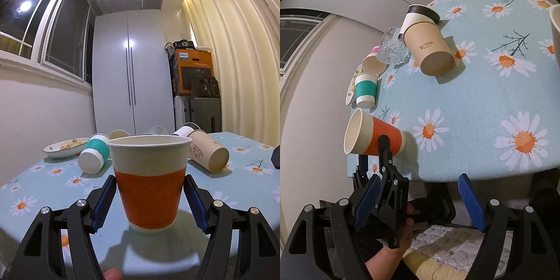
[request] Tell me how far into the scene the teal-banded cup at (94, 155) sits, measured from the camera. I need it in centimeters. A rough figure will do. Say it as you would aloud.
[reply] twenty-six centimetres
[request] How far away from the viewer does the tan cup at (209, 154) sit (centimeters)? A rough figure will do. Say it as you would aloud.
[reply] twenty-one centimetres
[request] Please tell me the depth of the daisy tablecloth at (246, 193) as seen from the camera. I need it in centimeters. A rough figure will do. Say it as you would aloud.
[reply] thirteen centimetres
